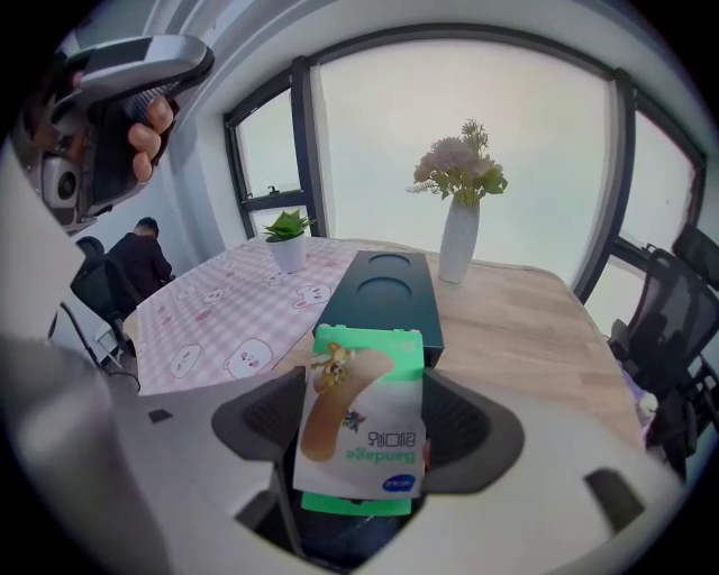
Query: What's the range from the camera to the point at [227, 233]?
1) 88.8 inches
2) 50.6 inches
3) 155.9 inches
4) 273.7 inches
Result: 2
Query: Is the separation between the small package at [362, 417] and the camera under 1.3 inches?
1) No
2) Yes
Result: 1
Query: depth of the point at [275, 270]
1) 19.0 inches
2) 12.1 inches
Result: 1
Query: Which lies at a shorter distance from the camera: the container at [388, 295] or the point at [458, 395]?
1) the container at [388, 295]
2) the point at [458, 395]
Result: 2
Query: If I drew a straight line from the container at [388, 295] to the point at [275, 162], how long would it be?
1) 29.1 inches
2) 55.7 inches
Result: 2
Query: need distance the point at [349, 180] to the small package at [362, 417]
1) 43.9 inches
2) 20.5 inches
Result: 1
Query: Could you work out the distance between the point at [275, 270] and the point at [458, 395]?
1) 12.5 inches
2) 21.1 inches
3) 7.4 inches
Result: 2
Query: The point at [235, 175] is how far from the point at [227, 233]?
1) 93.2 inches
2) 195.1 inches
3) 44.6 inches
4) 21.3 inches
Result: 4
